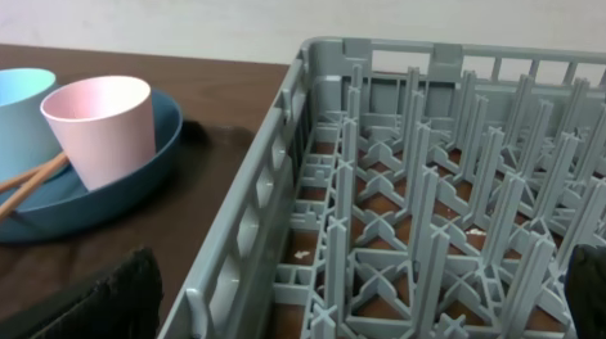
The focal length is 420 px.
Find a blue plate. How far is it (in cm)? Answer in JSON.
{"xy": [64, 208], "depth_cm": 28.3}
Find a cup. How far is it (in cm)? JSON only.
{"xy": [81, 107], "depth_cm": 34.2}
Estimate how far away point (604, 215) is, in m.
0.334
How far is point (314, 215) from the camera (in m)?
0.327
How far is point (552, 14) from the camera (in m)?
0.551
